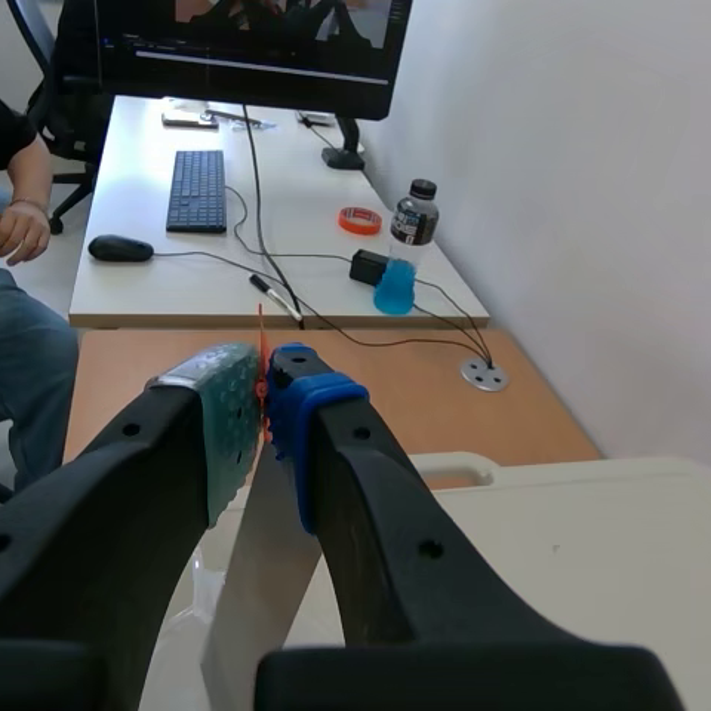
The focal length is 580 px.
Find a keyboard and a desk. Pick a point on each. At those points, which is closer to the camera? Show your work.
Keyboard: pixel (196, 187), depth ≈ 123.3 cm
Desk: pixel (165, 289), depth ≈ 94.1 cm
Comparison: 94.1 < 123.3
Answer: desk
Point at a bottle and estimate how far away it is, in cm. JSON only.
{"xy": [414, 215], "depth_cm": 87.3}
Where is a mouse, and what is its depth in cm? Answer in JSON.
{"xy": [120, 246], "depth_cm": 97.8}
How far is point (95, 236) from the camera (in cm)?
104.0
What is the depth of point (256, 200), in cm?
125.0
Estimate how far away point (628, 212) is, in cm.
74.9
